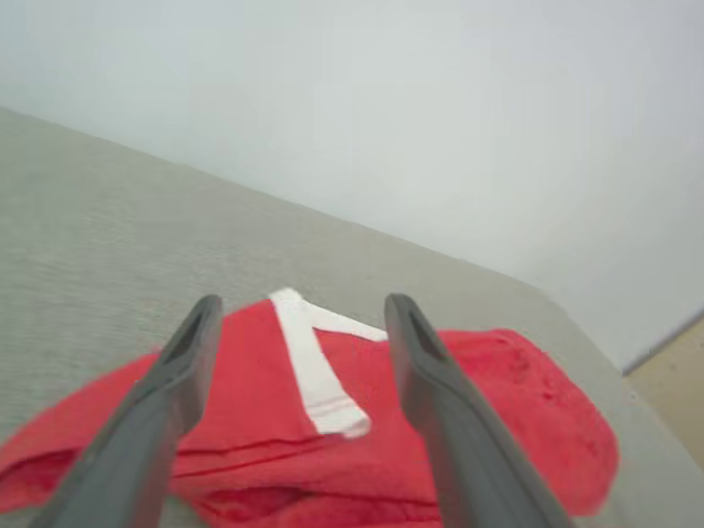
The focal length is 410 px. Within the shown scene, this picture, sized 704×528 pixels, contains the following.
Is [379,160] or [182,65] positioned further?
[379,160]

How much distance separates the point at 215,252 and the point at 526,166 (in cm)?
58.8

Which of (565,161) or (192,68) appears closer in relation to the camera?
(192,68)

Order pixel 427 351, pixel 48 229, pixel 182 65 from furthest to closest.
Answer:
1. pixel 182 65
2. pixel 48 229
3. pixel 427 351

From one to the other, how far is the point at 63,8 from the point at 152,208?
0.30 meters

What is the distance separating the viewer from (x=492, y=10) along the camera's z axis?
1.821ft

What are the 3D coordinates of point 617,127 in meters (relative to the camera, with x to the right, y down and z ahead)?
(0.424, -0.217, 0.720)

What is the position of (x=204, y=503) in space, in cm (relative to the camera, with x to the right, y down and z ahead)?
(-6.0, 9.9, 15.4)

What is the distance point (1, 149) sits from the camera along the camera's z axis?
0.26 metres

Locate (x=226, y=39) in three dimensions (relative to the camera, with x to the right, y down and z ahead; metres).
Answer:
(-0.146, -0.264, 0.481)

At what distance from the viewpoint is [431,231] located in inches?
29.24

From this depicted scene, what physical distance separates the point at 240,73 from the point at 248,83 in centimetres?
1.5

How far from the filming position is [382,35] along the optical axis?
0.53 m

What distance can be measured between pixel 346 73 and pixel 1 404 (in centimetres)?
52.2

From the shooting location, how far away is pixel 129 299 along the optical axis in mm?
215

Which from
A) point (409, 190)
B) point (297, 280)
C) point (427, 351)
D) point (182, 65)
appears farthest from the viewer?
point (409, 190)

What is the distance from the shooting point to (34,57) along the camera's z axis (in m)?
0.42

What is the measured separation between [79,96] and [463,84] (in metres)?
0.50

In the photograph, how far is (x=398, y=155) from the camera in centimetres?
63.8

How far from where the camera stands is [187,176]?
37.7cm

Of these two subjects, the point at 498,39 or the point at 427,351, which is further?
the point at 498,39

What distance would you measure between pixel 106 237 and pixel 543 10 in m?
0.60

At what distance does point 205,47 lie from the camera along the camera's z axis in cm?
47.9
